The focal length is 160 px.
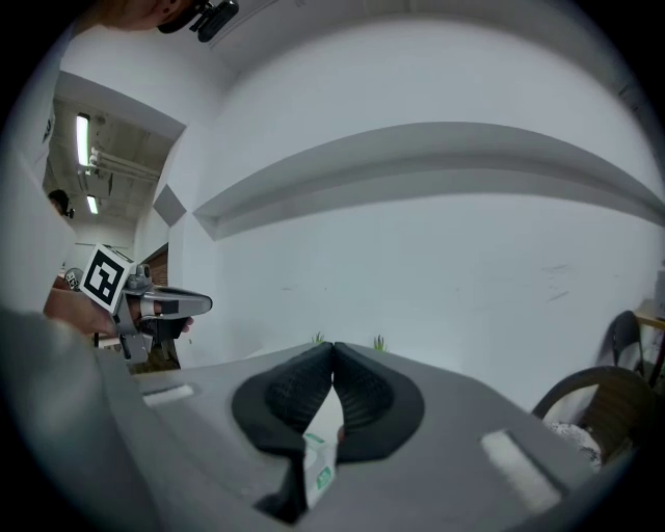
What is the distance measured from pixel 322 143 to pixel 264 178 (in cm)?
28.7

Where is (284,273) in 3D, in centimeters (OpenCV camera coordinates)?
(-20.5, 3.4, 64.1)

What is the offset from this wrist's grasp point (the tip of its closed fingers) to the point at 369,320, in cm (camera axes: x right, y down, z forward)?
(13.0, 13.3, 40.0)

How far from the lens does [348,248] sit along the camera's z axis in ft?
1.785

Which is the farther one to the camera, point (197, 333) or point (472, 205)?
point (197, 333)

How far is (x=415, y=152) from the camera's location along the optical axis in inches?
16.97

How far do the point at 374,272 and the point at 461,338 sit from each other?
0.366 metres

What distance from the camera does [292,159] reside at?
47.1 cm

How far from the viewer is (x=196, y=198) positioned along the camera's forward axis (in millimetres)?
705

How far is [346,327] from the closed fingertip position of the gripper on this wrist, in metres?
0.463

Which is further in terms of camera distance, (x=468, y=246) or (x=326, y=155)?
(x=326, y=155)

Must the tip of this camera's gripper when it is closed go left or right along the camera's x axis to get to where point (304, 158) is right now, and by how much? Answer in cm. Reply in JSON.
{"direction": "left", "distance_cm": 8.9}

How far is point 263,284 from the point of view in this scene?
2.241 feet

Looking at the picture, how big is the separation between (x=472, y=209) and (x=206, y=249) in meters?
1.309

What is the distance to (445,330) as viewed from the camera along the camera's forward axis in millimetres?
416

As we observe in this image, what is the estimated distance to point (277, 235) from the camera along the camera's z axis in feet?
2.167

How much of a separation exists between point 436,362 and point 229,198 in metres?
1.115

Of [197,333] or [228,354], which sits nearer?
[197,333]

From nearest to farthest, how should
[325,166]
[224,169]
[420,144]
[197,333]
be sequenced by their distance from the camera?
[420,144] → [325,166] → [224,169] → [197,333]

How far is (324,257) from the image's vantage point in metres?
0.576

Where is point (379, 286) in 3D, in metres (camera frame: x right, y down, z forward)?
(0.154, 0.067, 0.500)

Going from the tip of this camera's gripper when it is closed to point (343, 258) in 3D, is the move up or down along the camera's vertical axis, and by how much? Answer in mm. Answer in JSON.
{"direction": "up", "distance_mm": 80}

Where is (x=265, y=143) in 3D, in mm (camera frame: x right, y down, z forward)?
(-269, -488, 505)

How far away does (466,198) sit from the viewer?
40.3 cm

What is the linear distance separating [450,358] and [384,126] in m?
0.743

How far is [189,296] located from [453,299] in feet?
2.081

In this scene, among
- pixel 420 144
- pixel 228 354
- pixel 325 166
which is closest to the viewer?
pixel 420 144
